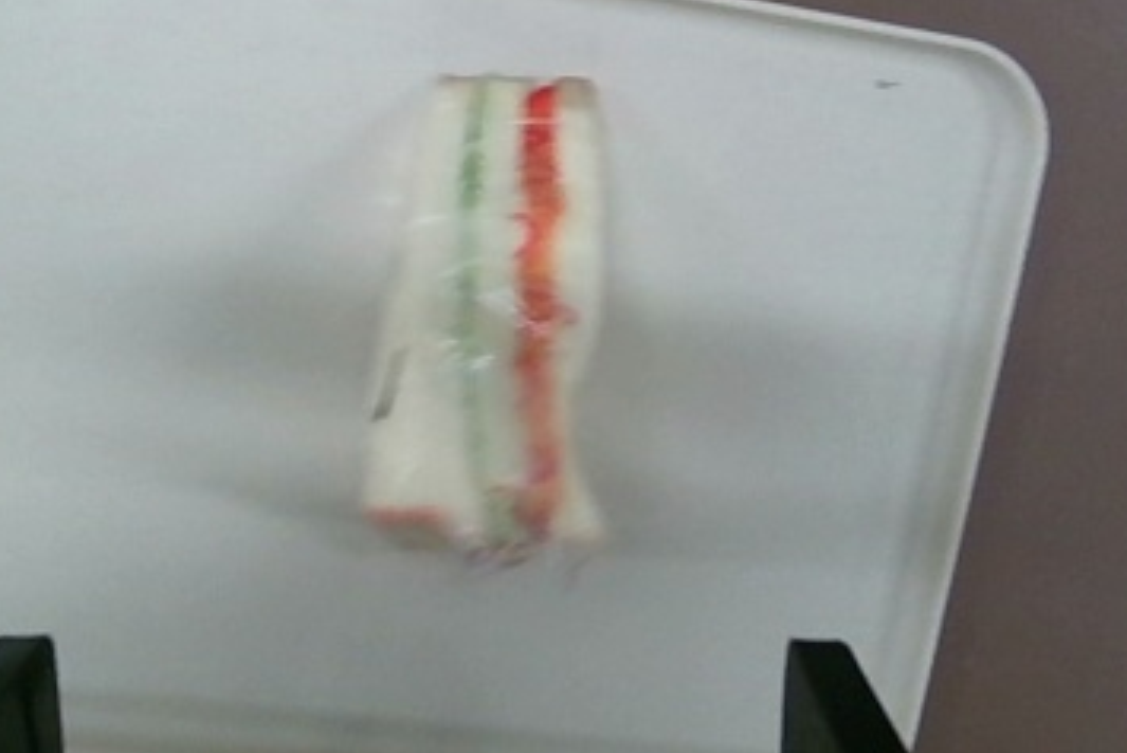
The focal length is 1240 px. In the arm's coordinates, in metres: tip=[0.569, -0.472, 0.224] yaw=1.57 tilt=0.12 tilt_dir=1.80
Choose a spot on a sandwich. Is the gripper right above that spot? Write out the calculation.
Sandwich: pixel (490, 316)
Going straight down, the gripper lands at: (396, 344)
Offset right in the image ≈ 0.027 m
Offset up in the image ≈ 0.010 m
Image right, in the arm's axes = (cos(yaw), sin(yaw)) = (cos(1.57), sin(1.57)) = (0.001, 1.000)
Image up, in the arm's axes = (-sin(yaw), cos(yaw)) = (-1.000, 0.001)
Move = offset right × image right + offset up × image up = 0.027 × (0.001, 1.000) + 0.010 × (-1.000, 0.001) = (-0.010, 0.027) m
New position = tip + move = (0.569, -0.472) + (-0.010, 0.027) = (0.559, -0.445) m
Length of the move = √((-0.010)² + 0.027²) = 0.029 m
Lined up (within 0.02 m)? 0.029 ≥ 0.02, so no
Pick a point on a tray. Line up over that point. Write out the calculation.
Tray: pixel (42, 281)
Going straight down, the gripper lands at: (396, 344)
Offset right in the image ≈ -0.104 m
Offset up in the image ≈ 0.020 m
Image right, in the arm's axes = (cos(yaw), sin(yaw)) = (cos(1.57), sin(1.57)) = (0.001, 1.000)
Image up, in the arm's axes = (-sin(yaw), cos(yaw)) = (-1.000, 0.001)
Move = offset right × image right + offset up × image up = -0.104 × (0.001, 1.000) + 0.020 × (-1.000, 0.001) = (-0.020, -0.104) m
New position = tip + move = (0.569, -0.472) + (-0.020, -0.104) = (0.549, -0.576) m
Length of the move = √((-0.020)² + (-0.104)²) = 0.106 m
Lined up before the move (within 0.02 m)? 0.106 ≥ 0.02, so no
